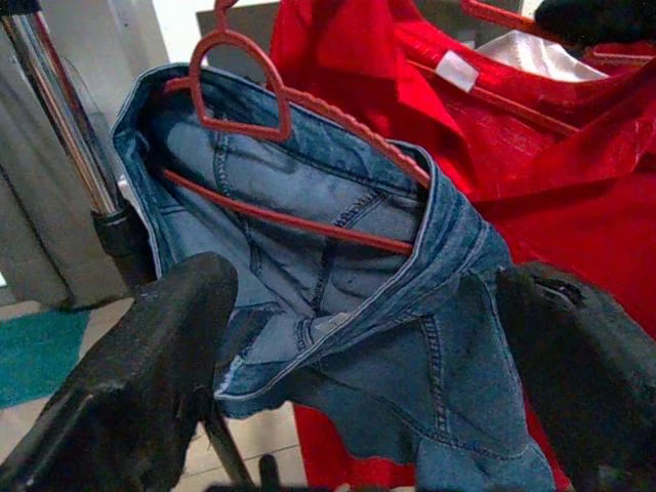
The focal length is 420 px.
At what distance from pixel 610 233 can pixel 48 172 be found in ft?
3.505

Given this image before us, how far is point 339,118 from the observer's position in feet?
0.757

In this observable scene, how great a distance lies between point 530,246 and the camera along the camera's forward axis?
0.301 metres

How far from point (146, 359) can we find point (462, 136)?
0.260 metres

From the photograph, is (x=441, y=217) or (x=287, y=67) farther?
(x=287, y=67)

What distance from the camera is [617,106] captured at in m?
0.243

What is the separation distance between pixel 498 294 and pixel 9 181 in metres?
1.118

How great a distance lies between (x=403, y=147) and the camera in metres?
0.236

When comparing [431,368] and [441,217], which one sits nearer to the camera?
[441,217]

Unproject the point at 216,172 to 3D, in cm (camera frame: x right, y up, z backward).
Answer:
(-8.2, 5.2, -29.9)

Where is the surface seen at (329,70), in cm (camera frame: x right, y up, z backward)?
(-0.2, 12.6, -29.9)

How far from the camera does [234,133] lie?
293 millimetres

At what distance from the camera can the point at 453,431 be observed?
1.045ft

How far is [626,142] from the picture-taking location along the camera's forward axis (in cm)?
23.8

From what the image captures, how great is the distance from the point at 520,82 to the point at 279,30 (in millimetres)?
178

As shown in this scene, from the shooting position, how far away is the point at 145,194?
0.275 metres

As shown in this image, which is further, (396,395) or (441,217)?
(396,395)

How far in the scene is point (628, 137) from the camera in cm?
23.7

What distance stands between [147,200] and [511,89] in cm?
25.9

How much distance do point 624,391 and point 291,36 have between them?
312mm

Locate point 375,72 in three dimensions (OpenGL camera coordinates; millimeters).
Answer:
(29, 115, -277)
